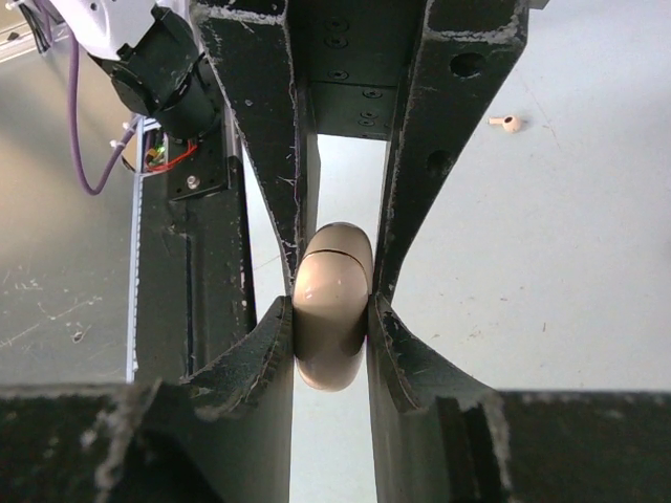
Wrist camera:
> Give me the depth of the spot at pixel (342, 246). Report lengths in inches. Digits only.
5.4
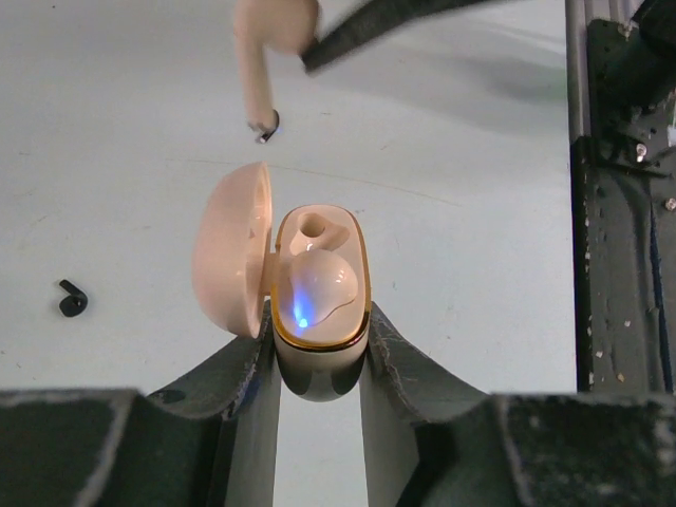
> Give me the depth of the spot at pixel (657, 207). Report lengths in inches. Digits only.
16.1
